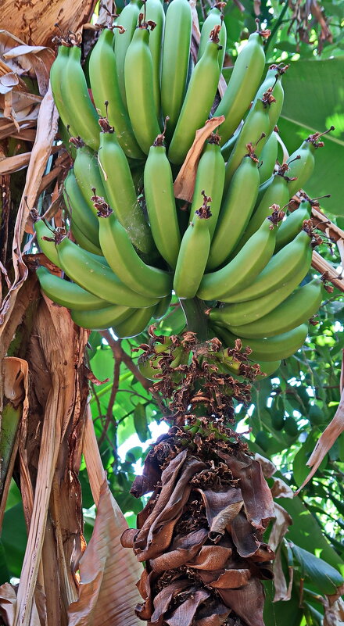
Quick one: is the green banana at (163, 202) under 2 centimetres wide? Reply YES or NO.
Answer:
NO
